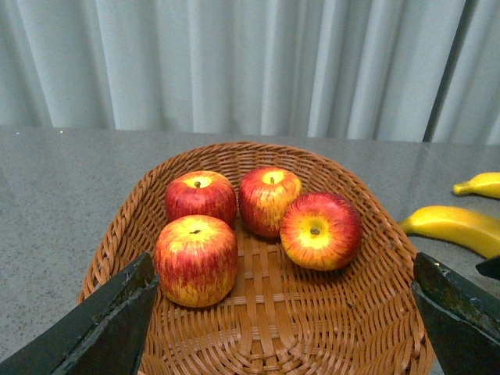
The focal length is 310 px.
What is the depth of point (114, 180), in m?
0.464
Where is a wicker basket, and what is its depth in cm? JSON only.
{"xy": [289, 319], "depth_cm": 25.0}
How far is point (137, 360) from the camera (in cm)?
8.7
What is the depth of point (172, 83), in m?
0.649
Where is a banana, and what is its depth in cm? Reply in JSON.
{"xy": [473, 230], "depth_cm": 34.0}
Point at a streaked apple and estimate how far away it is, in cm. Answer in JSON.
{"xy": [322, 226], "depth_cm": 25.9}
